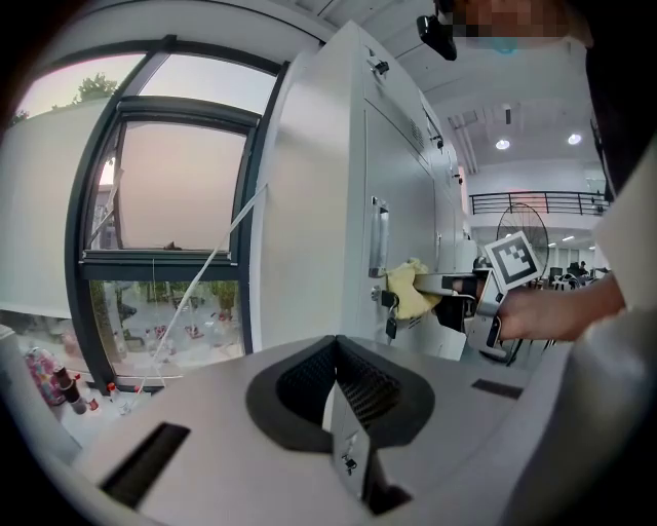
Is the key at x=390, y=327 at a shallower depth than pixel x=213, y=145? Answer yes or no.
yes
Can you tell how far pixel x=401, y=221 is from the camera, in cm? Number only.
24.8
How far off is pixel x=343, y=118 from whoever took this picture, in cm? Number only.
17.3
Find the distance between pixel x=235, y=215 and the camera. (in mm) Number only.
702
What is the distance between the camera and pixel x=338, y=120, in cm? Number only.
18.2
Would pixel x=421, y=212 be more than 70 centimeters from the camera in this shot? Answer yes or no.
no
